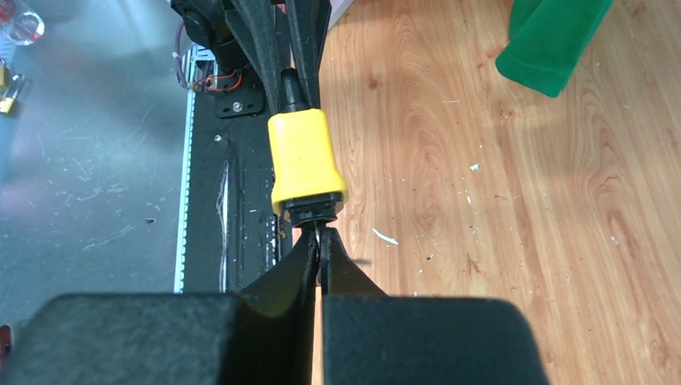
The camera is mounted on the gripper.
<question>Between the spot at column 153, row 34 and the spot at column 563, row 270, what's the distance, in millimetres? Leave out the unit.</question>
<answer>664</answer>
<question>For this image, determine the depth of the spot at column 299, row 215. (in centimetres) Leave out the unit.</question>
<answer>12.5</answer>
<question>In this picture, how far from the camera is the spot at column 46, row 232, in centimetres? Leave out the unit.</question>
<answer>47.2</answer>
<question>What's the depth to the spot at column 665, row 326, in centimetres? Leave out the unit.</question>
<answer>33.2</answer>
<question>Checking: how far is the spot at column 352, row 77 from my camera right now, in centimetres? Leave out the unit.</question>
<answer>47.6</answer>
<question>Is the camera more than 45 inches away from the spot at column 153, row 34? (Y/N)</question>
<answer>N.</answer>
